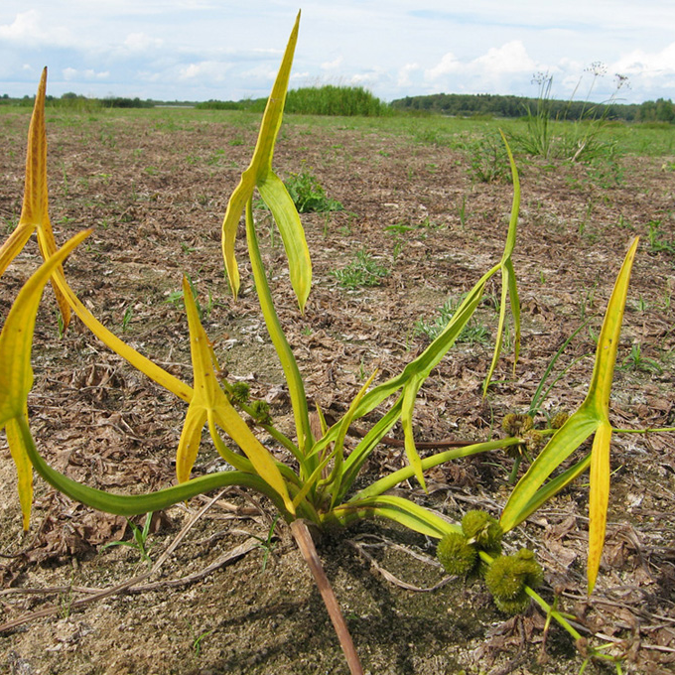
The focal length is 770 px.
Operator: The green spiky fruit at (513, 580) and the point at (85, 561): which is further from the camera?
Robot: point at (85, 561)
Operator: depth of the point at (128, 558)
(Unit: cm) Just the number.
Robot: 36.5
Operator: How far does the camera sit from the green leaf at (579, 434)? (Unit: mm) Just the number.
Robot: 270
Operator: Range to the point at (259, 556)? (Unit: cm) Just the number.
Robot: 36.2
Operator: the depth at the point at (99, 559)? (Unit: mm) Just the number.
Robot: 365
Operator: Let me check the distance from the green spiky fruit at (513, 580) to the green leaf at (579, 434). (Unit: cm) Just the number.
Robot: 5.7
